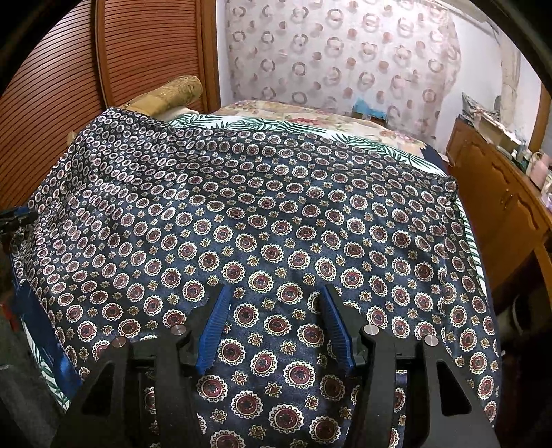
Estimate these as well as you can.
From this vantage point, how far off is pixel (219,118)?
About 370 mm
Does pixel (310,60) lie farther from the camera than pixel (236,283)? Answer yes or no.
Yes
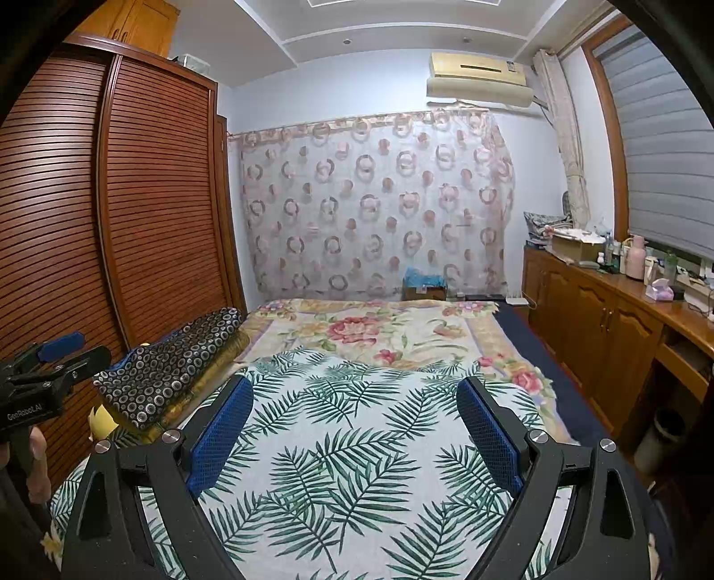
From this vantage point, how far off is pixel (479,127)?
About 1666 mm
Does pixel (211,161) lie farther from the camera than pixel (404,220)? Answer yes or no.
No
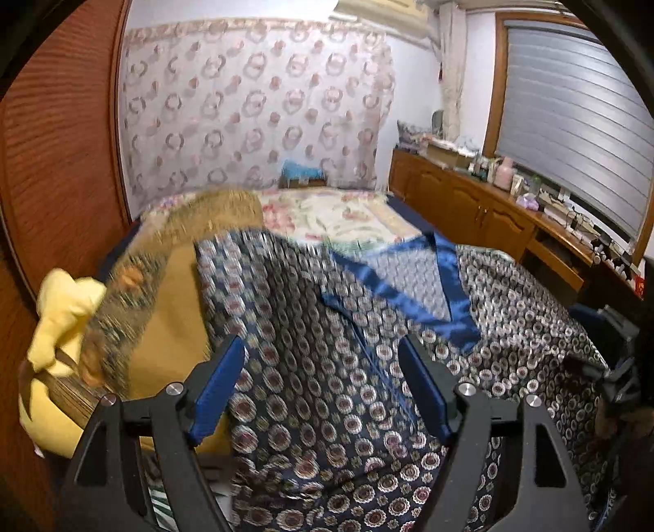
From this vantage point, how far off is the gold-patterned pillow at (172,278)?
About 200 mm
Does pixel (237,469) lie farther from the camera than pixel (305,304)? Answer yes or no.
No
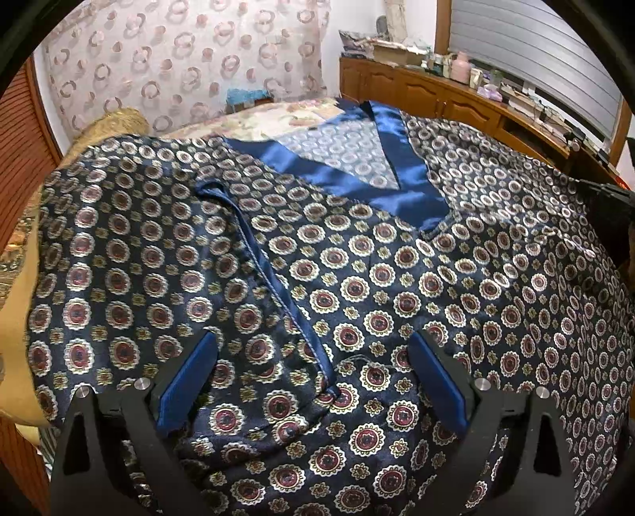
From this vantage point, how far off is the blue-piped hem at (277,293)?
About 128 mm
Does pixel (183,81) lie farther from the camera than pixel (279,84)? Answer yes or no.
No
